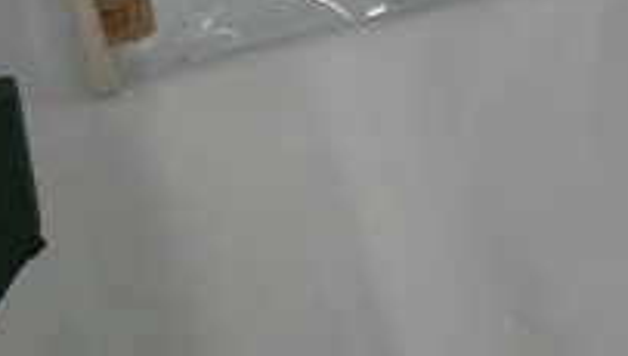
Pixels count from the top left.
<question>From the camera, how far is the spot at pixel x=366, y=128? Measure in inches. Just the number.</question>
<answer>9.7</answer>
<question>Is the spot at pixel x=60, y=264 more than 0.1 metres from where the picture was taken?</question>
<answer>Yes.</answer>
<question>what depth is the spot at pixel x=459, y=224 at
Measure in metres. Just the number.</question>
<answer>0.239</answer>
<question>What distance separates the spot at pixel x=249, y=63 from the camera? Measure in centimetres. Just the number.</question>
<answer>25.1</answer>
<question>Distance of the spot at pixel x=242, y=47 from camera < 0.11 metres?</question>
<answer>No.</answer>
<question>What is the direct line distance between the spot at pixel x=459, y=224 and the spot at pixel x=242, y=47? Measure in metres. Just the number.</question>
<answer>0.102</answer>
